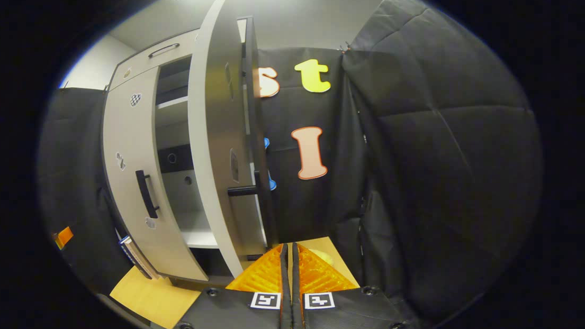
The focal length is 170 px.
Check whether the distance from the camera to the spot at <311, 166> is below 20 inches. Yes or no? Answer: no
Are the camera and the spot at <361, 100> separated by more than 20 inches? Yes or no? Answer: yes
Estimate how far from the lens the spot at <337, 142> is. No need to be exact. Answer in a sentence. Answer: I'd estimate 36 inches.
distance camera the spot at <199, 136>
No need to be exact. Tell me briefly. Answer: Roughly 4 inches from the viewpoint.
